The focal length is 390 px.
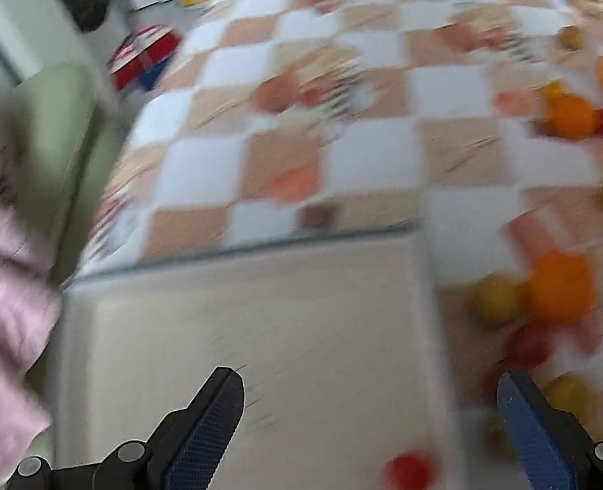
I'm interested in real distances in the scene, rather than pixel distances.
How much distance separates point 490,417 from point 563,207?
139mm

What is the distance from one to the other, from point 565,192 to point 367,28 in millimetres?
247

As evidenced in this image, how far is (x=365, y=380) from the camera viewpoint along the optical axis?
181mm

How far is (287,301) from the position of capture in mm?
209

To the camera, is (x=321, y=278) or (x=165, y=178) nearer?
(x=321, y=278)

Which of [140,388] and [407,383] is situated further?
[140,388]

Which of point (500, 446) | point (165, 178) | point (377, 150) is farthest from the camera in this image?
point (165, 178)

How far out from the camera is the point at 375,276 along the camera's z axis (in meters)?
0.207

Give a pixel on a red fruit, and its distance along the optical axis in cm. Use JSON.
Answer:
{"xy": [410, 472], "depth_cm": 14.2}

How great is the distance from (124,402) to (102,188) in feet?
2.114

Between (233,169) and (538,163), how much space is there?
21.3cm

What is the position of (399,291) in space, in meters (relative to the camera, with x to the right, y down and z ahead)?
(0.052, 0.025, 0.202)

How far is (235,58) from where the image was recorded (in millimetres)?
351

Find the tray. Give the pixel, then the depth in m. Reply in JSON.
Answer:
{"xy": [264, 316], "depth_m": 0.208}

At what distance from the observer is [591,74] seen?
236 millimetres

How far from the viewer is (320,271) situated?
21.1 cm

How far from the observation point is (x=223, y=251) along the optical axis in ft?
0.661

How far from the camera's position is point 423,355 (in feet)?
0.598

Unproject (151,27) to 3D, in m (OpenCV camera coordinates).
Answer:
(-0.604, -0.819, 1.249)
